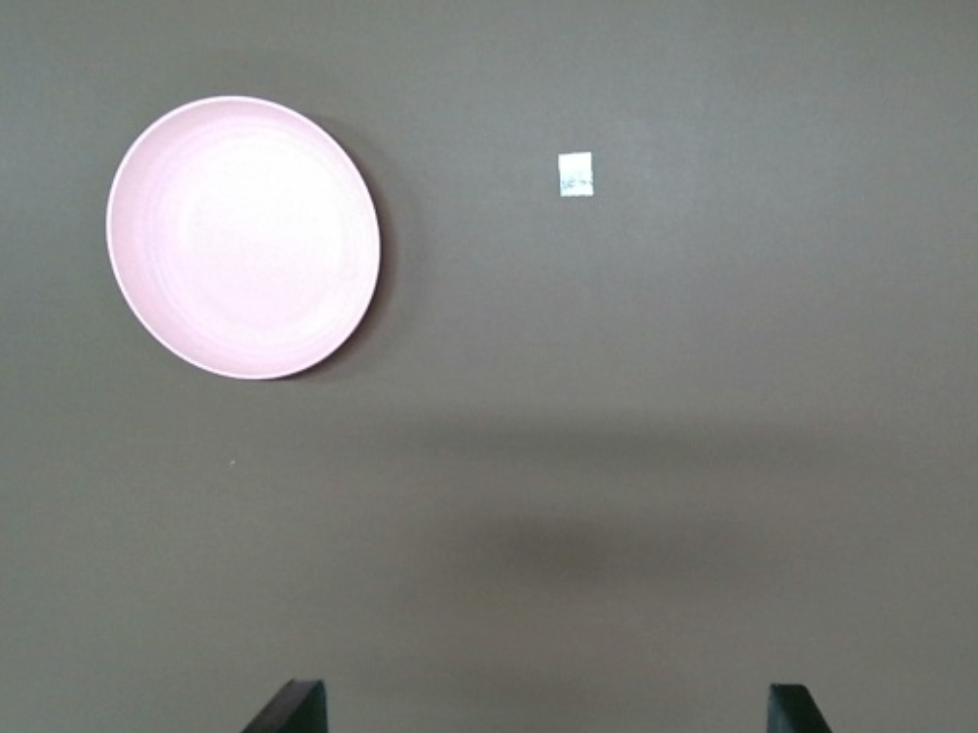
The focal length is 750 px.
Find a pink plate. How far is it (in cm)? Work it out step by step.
Pixel: (241, 218)
Edges: (141, 135), (345, 339)
Apparent size = sqrt((345 - 141)^2 + (339 - 135)^2) = 288 px
True size: about 20.0 cm
Distance from the camera = focal length * true size / apparent size = 750 * 20.0 / 288 = 52.1 cm
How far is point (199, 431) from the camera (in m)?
0.589
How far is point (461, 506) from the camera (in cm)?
59.3
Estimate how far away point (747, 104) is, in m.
0.532
